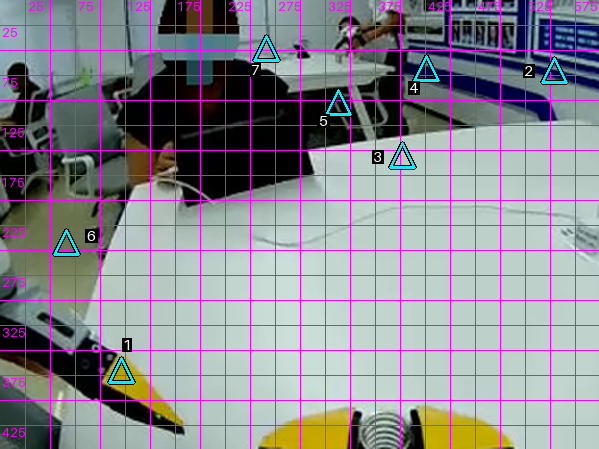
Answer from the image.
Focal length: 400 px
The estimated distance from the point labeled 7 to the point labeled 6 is 10.2 feet.
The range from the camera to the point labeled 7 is 14.2 feet.
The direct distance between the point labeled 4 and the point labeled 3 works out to 12.1 feet.
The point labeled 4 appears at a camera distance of 12.7 feet.
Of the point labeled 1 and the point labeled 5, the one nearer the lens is the point labeled 1.
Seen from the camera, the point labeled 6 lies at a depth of 7.9 feet.
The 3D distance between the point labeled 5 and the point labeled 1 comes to 7.6 feet.
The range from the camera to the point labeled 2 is 7.0 feet.
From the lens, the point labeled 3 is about 2.4 feet away.
